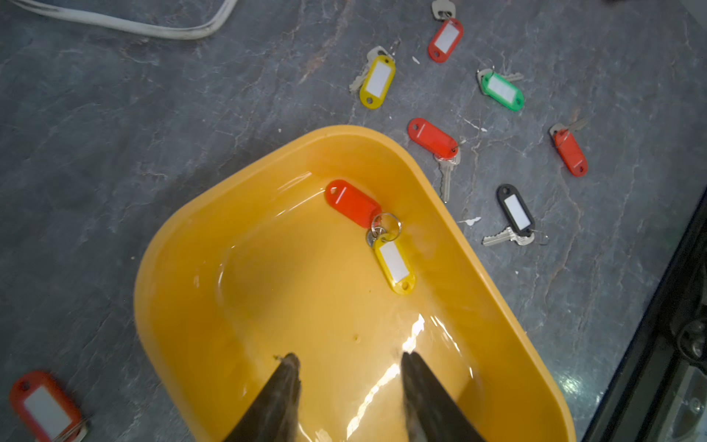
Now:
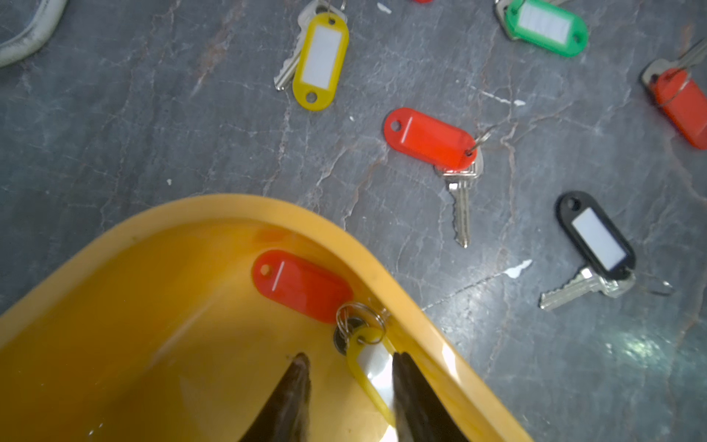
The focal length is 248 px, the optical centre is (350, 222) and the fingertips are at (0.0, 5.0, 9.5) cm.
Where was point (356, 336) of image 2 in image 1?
[381, 237]
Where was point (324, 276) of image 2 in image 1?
[367, 200]
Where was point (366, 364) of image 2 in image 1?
[385, 253]
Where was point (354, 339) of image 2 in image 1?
[379, 239]
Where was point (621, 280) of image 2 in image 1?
[527, 237]
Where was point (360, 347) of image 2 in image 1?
[382, 243]
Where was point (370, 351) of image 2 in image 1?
[388, 246]
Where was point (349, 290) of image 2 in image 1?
[381, 209]
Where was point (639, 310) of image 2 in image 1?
[534, 256]
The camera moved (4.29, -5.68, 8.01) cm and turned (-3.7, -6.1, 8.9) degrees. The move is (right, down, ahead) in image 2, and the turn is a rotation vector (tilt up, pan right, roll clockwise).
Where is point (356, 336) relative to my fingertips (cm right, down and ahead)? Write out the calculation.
Match in image 1: (381, 237)
Lens distortion: small
With the camera's turn undone = (381, 237) rotated by (3.7, 6.1, -8.9) degrees = (409, 214)
Shift in y = 214 − 336 = -122 px
Pixels from centre = 214 − 222 = -8 px
Depth = (focal length × move down − pixels from centre × move ahead) ÷ shift = (248 × (-5.68) − (-8) × 8.01) ÷ (-122) = (-1408.64 − (-64.08)) ÷ (-122) = -1344.56 ÷ (-122) = 11.0 cm
Right of the camera ≈ 0.3 cm
Down from the camera ≈ 4.8 cm
Offset = (right, down, depth) − fingertips = (0.3, 4.8, 11.0) − (0.0, 5.0, 9.5) = (0.3, -0.2, 1.5) cm
Between the fingers? no
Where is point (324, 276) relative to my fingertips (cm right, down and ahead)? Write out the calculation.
Match in image 1: (367, 200)
Lens distortion: small
With the camera's turn undone = (367, 200) rotated by (3.7, 6.1, -8.9) degrees = (389, 179)
Shift in y = 179 − 276 = -97 px
Pixels from centre = 179 − 222 = -43 px
Depth = (focal length × move down − pixels from centre × move ahead) ÷ shift = (248 × (-5.68) − (-43) × 8.01) ÷ (-97) = (-1408.64 − (-344.43)) ÷ (-97) = -1064.21 ÷ (-97) = 11.0 cm
Right of the camera ≈ -1.2 cm
Down from the camera ≈ 2.2 cm
Offset = (right, down, depth) − fingertips = (-1.2, 2.2, 11.0) − (0.0, 5.0, 9.5) = (-1.2, -2.8, 1.5) cm
Between the fingers? no
